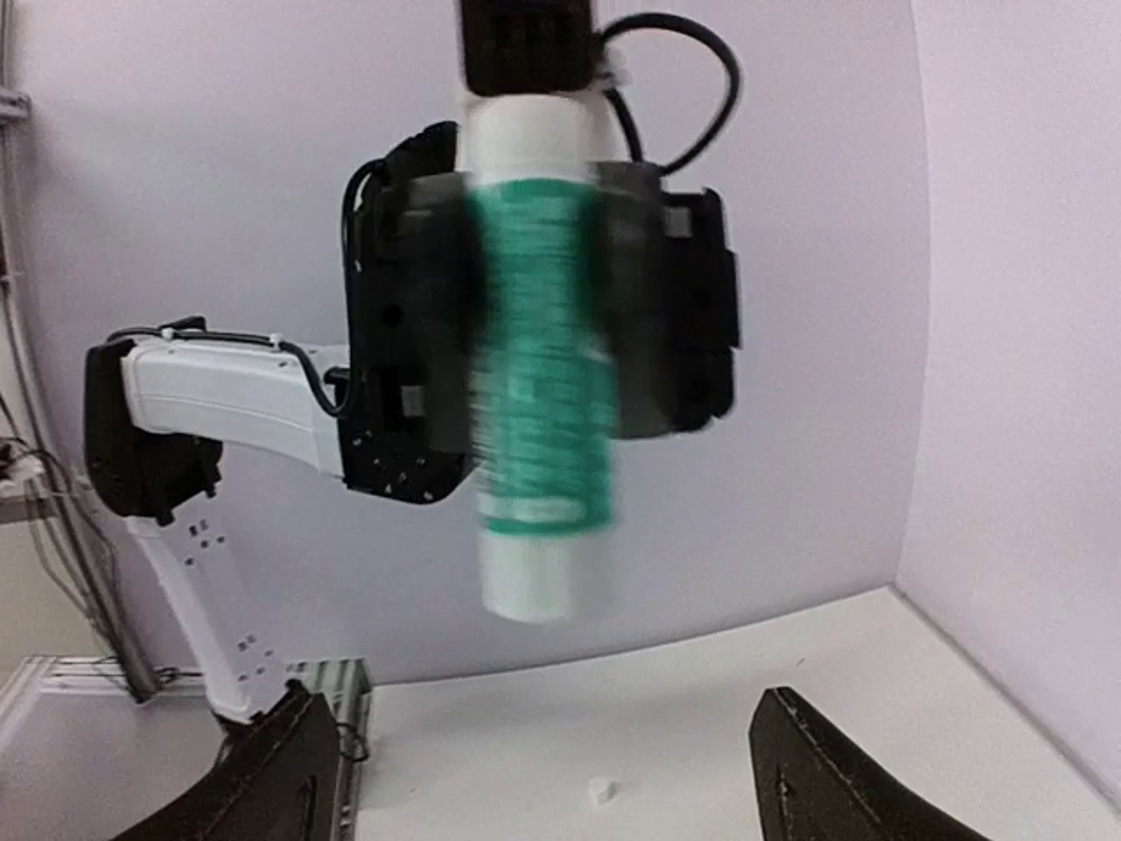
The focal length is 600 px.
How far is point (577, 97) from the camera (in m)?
0.152
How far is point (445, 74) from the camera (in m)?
0.505
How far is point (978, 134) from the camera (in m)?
0.500
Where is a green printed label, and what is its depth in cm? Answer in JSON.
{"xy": [543, 367], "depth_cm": 7.7}
